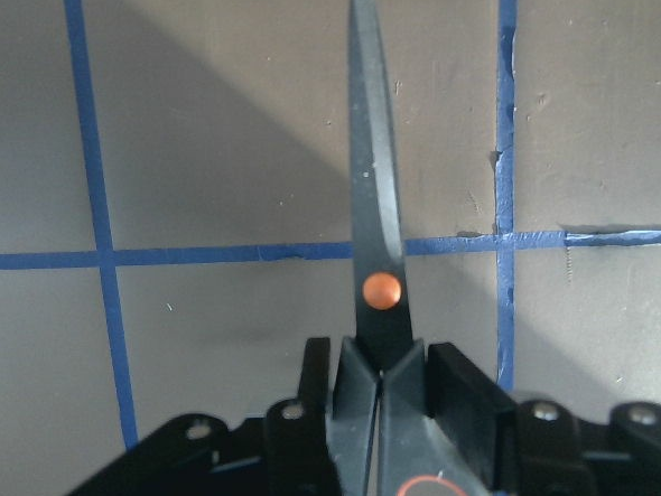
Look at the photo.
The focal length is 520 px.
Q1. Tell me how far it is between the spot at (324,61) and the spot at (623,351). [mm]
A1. 250

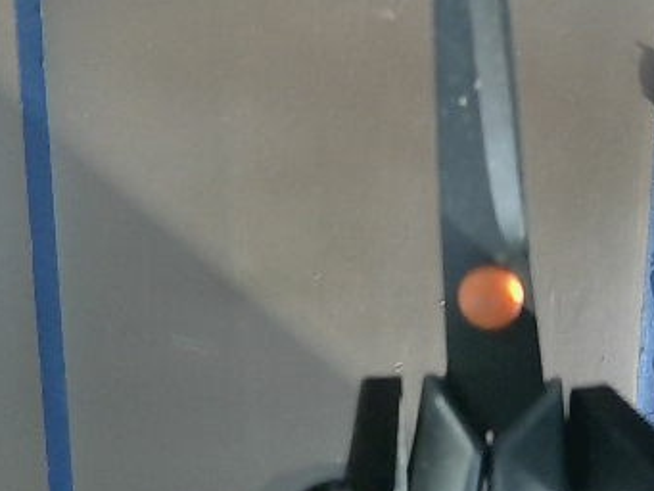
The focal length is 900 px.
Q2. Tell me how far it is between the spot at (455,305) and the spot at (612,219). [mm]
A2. 201

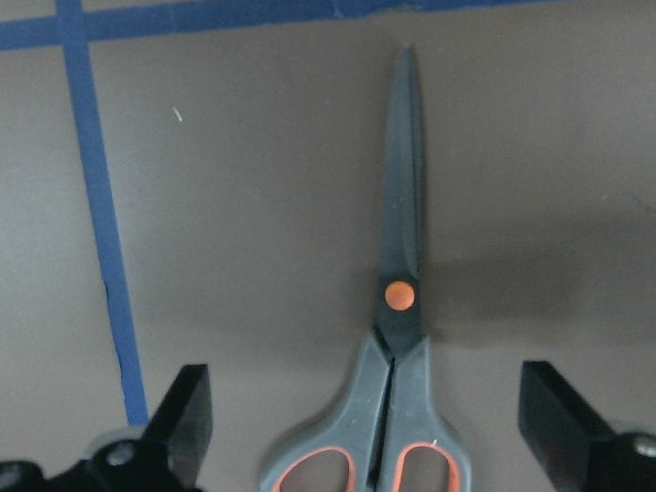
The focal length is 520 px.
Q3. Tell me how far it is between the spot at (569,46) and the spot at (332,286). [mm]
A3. 108

